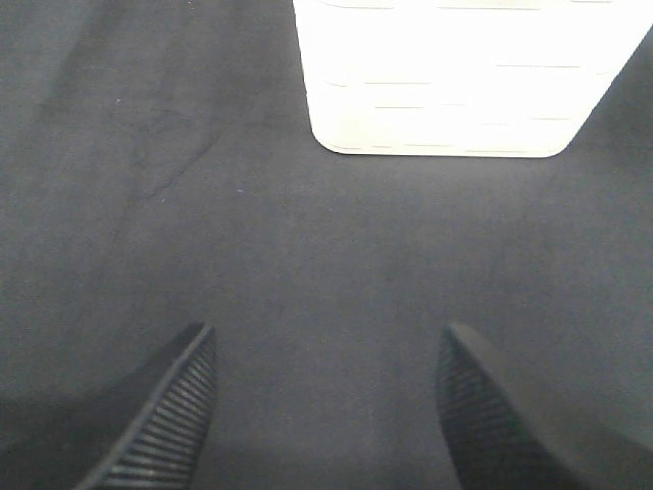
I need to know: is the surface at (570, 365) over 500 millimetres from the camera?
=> nope
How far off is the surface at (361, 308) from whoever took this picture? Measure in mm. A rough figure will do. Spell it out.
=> three hundred forty-seven millimetres
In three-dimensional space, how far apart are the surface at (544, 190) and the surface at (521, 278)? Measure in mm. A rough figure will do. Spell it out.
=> eighty-four millimetres
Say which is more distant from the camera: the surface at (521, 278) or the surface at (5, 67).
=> the surface at (5, 67)
